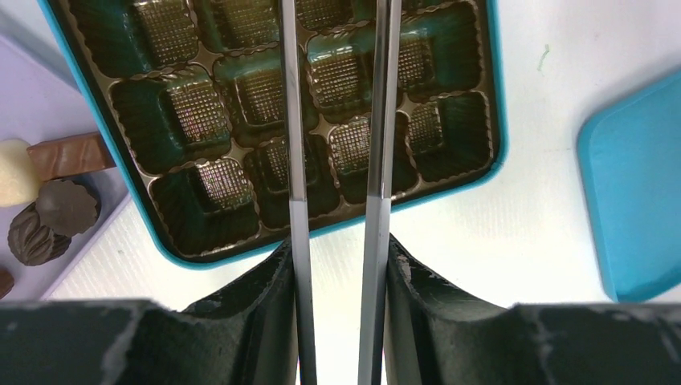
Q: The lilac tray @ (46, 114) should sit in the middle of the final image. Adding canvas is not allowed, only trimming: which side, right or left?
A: right
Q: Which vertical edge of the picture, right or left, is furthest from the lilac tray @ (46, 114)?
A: right
